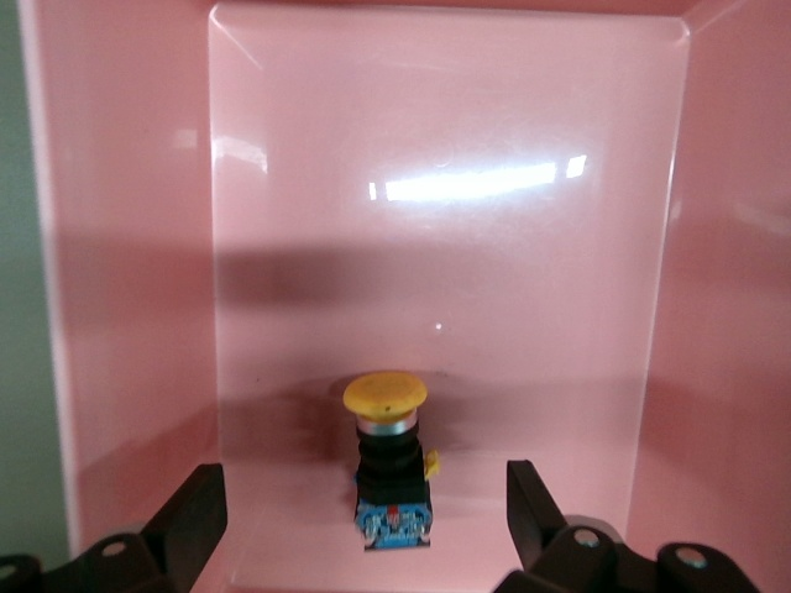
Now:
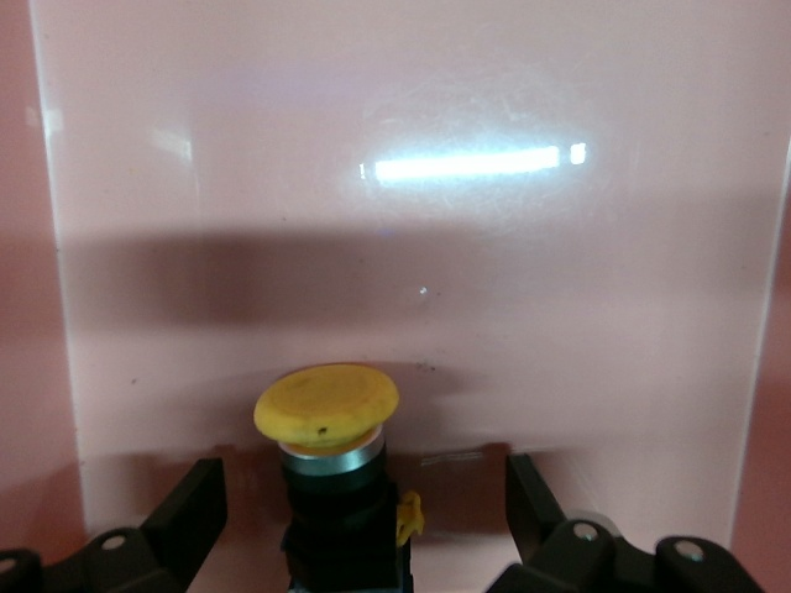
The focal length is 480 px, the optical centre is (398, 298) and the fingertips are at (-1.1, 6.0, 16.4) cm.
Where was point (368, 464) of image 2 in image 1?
[409, 430]
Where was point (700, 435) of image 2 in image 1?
[612, 424]
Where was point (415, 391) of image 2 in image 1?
[435, 390]
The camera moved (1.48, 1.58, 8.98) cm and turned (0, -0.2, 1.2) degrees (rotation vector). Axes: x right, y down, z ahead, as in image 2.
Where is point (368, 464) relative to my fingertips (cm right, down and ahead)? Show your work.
Match in image 1: (409, 430)
Lens distortion: small
Without the rotation = (409, 430) rotated by (0, 0.2, -1.2) degrees = (413, 430)
Shift in x = 413 - 368 = 45 px
Pixels from centre = 413 - 398 = 15 px
Depth = (focal length * move right - pixels from centre * move ahead) / shift = (480 * 1.48 - 15 * 8.98) / 45 = (710.4 - 134.7) / 45 = 575.7 / 45 = 12.8 cm
Right of the camera = (x - centre x) * depth / focal length = (368 - 398) * 12.8 / 480 = -0.8 cm
Down from the camera = (y - centre y) * depth / focal length = (464 - 298) * 12.8 / 480 = 4.4 cm
Offset = (right, down, depth) - fingertips = (-0.8, 4.4, 12.8) - (-1.1, 6.0, 16.4) = (0.3, -1.6, -3.6) cm
Would the fingertips close on that exact spot? no
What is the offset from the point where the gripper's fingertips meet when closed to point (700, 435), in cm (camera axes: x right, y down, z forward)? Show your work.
Match in image 1: (612, 424)
Lens distortion: small
Without the rotation = (612, 424) rotated by (0, 0.2, -1.2) degrees = (617, 420)
Shift in x = 617 - 700 = -83 px
Pixels from centre = 617 - 398 = 219 px
Depth = (focal length * move right - pixels from centre * move ahead) / shift = (480 * 1.48 - 219 * 8.98) / (-83) = (710.4 - 1966.62) / (-83) = -1256.22 / (-83) = 15.1 cm
Right of the camera = (x - centre x) * depth / focal length = (700 - 398) * 15.1 / 480 = 9.5 cm
Down from the camera = (y - centre y) * depth / focal length = (435 - 298) * 15.1 / 480 = 4.3 cm
Offset = (right, down, depth) - fingertips = (9.5, 4.3, 15.1) - (-1.1, 6.0, 16.4) = (10.6, -1.7, -1.3) cm
Would the fingertips close on that exact spot? no
